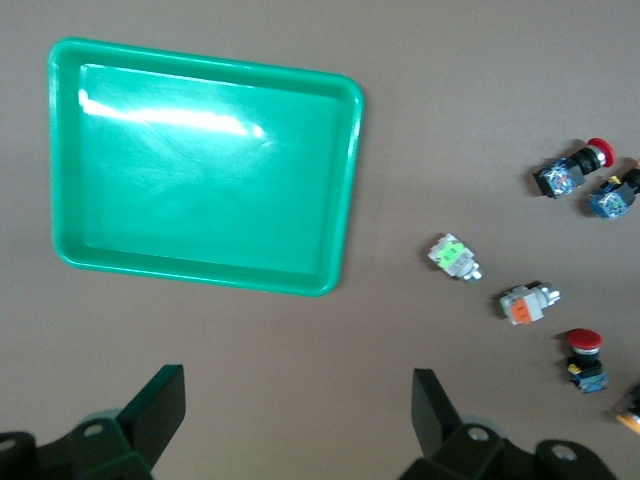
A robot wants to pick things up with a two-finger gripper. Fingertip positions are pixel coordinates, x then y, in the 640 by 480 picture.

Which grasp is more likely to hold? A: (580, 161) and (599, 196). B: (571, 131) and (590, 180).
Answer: B

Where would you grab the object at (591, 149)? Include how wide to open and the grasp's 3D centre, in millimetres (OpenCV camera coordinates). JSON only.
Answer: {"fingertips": [[536, 146], [587, 190]], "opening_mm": 87, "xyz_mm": [285, -90, 459]}

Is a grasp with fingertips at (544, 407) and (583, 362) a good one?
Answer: No

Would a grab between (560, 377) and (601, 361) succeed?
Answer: Yes

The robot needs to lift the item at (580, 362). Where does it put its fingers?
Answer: [[556, 371], [601, 357]]

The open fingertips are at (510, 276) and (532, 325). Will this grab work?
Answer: Yes

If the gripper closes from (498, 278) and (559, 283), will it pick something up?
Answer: No

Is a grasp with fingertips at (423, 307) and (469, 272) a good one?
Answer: No

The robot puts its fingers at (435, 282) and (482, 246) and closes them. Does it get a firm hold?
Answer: Yes

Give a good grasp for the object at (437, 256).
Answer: [[438, 276], [471, 242]]

